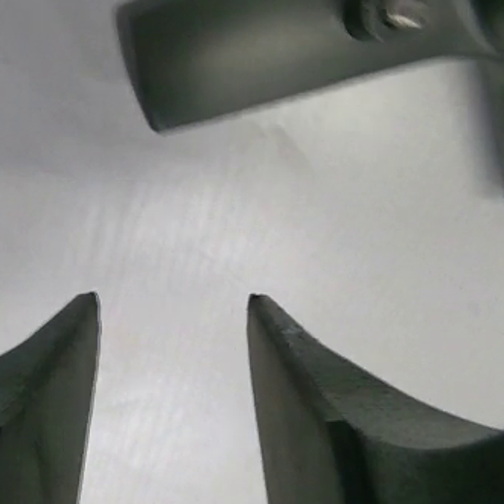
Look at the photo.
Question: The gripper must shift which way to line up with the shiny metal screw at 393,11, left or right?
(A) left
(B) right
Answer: B

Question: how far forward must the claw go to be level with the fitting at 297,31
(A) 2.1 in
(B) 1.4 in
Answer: B

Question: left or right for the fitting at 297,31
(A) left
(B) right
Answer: B

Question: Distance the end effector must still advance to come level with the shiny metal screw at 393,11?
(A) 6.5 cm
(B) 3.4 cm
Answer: B

